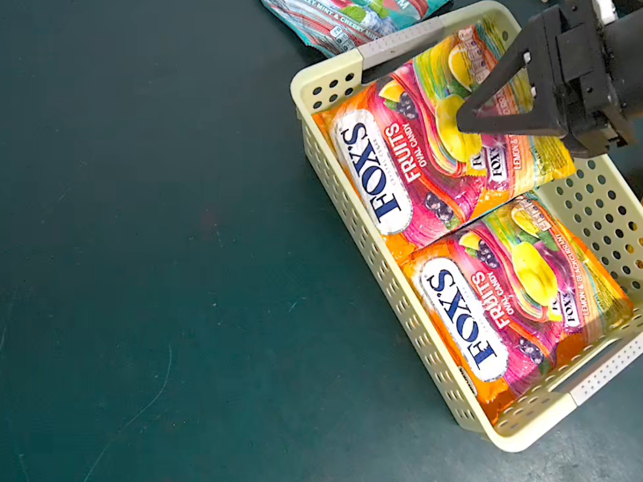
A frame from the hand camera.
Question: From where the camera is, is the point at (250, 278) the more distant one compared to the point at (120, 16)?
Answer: No.

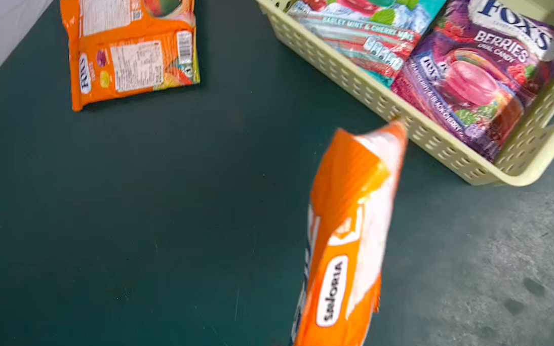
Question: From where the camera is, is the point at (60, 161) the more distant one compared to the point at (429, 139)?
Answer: Yes.

